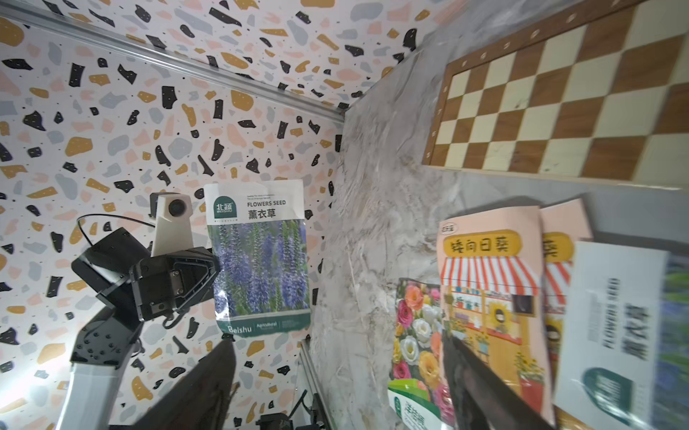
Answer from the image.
**how wide the flower packet seen at 254,212 is? A rough figure will do.**
Somewhere near 0.09 m.

**Give me the longest visible dimension of the flower packet seen at 254,212. A rough figure will do.**
Best guess, 0.16 m.

**Which is the more distant of the flower packet seen at 254,212 and the wooden chessboard seen at 568,100?**
That's the flower packet.

